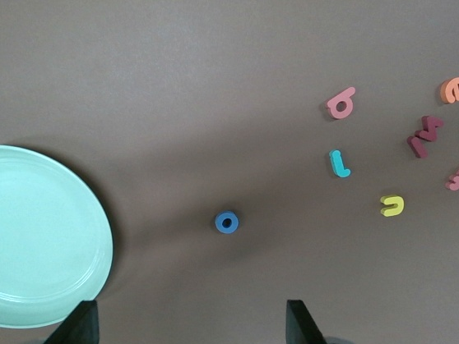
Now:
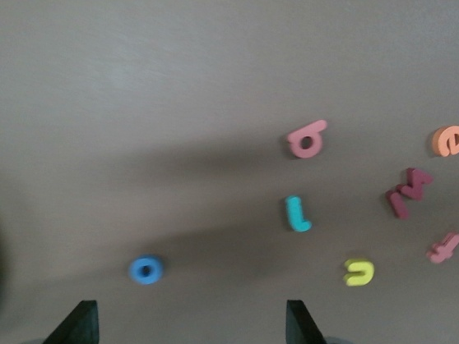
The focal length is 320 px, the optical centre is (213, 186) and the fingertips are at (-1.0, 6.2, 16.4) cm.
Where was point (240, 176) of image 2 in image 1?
[292, 139]
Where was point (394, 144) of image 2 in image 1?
[409, 98]
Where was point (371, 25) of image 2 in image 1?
[382, 7]
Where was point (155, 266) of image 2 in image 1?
[233, 218]
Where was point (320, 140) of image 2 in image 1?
[351, 103]
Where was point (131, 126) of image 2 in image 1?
[206, 109]
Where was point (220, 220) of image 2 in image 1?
[280, 175]
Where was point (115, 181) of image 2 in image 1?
[199, 152]
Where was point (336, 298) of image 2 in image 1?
[376, 227]
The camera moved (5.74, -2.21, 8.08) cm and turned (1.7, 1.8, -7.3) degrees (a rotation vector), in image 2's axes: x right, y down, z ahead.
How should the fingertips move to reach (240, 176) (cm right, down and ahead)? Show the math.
Match in image 1: (292, 139)
Lens distortion: small
Without the rotation = (292, 139) rotated by (-1.7, -1.8, 7.3) degrees = (286, 159)
Disparity in x = 286 - 240 = 46 px
Pixels from centre = 286 - 213 = 73 px
Depth = (focal length · move right - pixels from centre · move ahead) / disparity = (320 · 5.74 - 73 · 8.08) / 46 = (1836.8 - 589.84) / 46 = 1246.96 / 46 = 27.1 cm
Right of the camera = (x - centre x) · depth / focal length = (240 - 213) · 27.1 / 320 = 2.3 cm
Down from the camera = (y - centre y) · depth / focal length = (176 - 186) · 27.1 / 320 = -0.8 cm
From the fingertips = (right, down, depth) - fingertips = (2.3, -0.8, 27.1) - (-1.0, 6.2, 16.4) = (3.3, -7.0, 10.7) cm
Is that point where the fingertips would close? no
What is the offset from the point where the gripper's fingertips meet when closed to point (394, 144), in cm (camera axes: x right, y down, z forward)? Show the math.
Match in image 1: (409, 98)
Lens distortion: small, but there's too little parallax to triangulate reliably
Estimated depth ≈ 27.1 cm
Right of the camera ≈ 15.5 cm
Down from the camera ≈ -3.7 cm
From the fingertips = (right, down, depth) - fingertips = (15.5, -3.7, 27.1) - (-1.0, 6.2, 16.4) = (16.5, -9.9, 10.7) cm
Is that point where the fingertips would close? no
